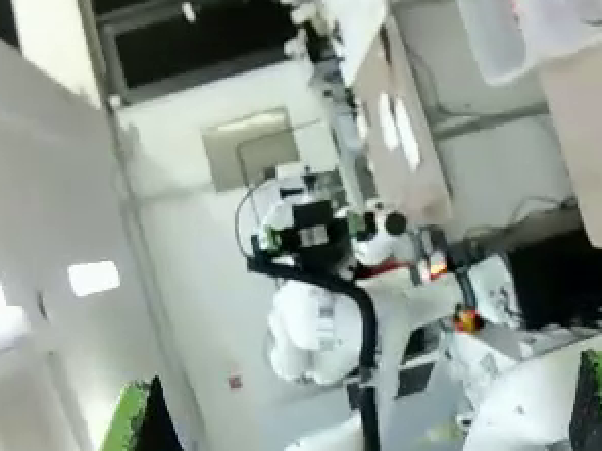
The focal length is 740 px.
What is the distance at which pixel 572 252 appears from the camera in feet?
6.960

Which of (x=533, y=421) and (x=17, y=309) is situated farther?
(x=17, y=309)

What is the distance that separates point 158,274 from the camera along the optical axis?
526.5 centimetres

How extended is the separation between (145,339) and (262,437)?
49.88 inches

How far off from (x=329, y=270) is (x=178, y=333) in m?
4.507

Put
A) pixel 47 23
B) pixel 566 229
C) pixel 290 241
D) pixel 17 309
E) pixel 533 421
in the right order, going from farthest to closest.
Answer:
1. pixel 47 23
2. pixel 17 309
3. pixel 566 229
4. pixel 290 241
5. pixel 533 421

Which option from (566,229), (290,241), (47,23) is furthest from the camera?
(47,23)

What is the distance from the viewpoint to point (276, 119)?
16.904 ft

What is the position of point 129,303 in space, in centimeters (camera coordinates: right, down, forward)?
(-109.4, 49.4, 463.2)

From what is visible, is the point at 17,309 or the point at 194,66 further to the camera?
the point at 194,66

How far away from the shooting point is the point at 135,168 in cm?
518.4

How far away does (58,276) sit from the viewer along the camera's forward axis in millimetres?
3561

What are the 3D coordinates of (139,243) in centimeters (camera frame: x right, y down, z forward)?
(-114.8, 13.3, 519.9)

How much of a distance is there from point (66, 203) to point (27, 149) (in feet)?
1.583

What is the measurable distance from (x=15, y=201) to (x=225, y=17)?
2.333m

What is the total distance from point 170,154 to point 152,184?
0.254 m

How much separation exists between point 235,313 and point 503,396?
450.1cm

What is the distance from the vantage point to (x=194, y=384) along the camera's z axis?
5357 mm

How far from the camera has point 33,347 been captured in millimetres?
3014

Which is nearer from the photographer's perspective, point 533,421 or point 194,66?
point 533,421

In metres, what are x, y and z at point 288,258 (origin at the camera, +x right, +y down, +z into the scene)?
(-0.016, 0.042, 0.958)

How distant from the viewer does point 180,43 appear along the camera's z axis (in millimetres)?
5039

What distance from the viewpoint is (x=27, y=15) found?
4.702m
